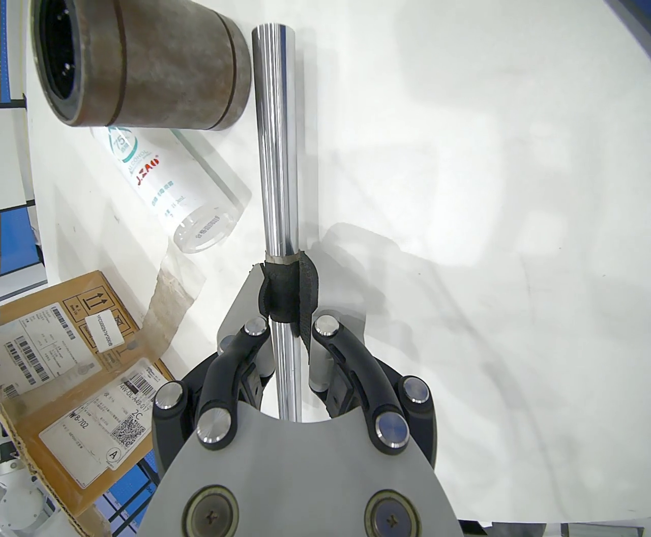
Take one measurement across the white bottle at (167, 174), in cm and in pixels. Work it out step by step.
Physical size ≈ 3.4 cm
Edges: (139, 196), (191, 156)
Size in the image = √((191 - 139)² + (196 - 156)²) = 66 px
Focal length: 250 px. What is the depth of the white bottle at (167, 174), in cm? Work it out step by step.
Depth = focal length · physical size / size in the image = 250 · 3.4 / 66 = 12.9 cm
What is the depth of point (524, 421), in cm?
10.2
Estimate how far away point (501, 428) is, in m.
0.109
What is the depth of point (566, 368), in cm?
8.6
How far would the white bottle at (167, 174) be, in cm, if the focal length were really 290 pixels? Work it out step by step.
Depth = focal length · physical size / size in the image = 290 · 3.4 / 66 = 14.9 cm
